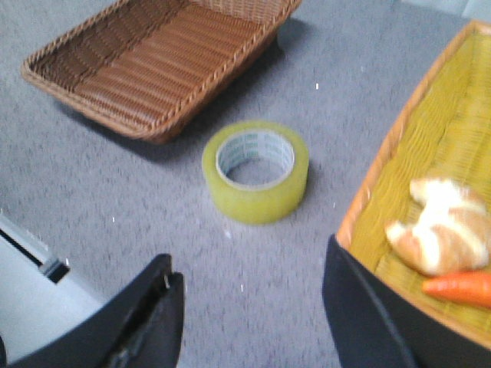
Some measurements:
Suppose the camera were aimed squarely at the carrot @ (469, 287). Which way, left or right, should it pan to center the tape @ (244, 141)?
Left
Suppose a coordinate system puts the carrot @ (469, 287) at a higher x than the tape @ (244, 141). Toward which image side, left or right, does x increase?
Right
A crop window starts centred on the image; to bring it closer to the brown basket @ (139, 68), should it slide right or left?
Left
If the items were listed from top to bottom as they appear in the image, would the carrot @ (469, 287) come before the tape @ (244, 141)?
No
